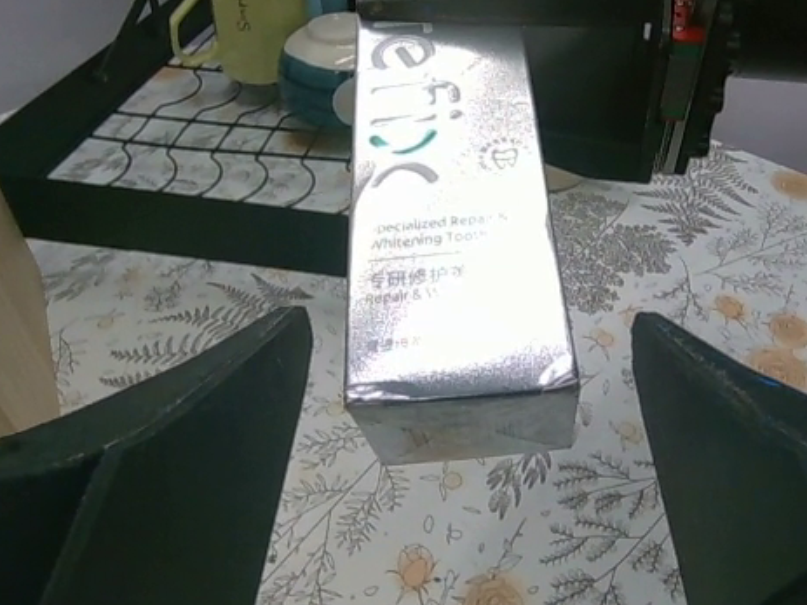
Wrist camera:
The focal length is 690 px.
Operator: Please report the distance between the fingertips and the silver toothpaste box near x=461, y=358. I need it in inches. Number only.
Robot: 1.0
